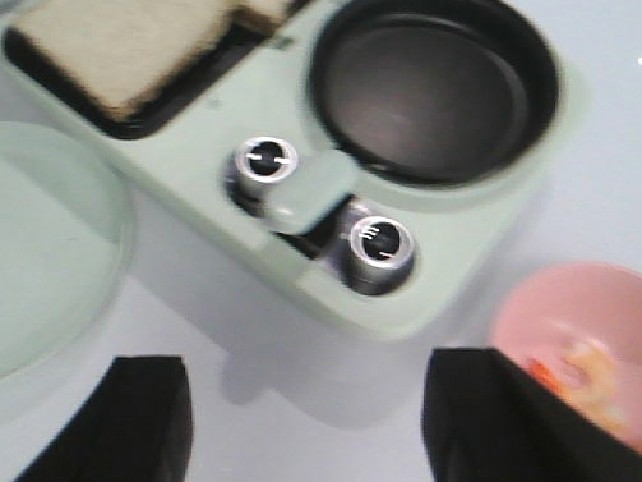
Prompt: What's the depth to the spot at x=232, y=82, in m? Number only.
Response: 0.411

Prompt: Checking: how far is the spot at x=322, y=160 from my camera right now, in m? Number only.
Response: 0.349

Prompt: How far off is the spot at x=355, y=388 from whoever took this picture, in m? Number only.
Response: 0.389

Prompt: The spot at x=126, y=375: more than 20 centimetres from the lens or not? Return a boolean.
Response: False

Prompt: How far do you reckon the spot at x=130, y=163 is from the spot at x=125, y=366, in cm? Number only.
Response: 28.6

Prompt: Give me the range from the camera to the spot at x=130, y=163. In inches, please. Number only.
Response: 14.8

